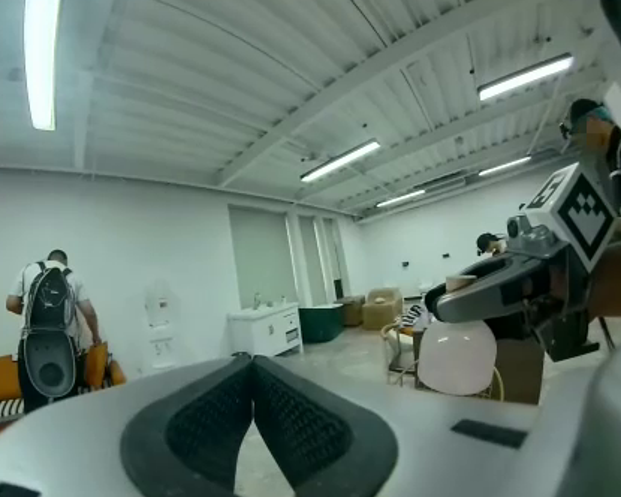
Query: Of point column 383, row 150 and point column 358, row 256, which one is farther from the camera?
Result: point column 358, row 256
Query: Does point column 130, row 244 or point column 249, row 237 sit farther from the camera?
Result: point column 249, row 237
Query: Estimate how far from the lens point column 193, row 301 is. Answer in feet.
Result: 8.6 ft
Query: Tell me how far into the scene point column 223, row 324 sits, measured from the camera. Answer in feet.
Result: 9.5 ft
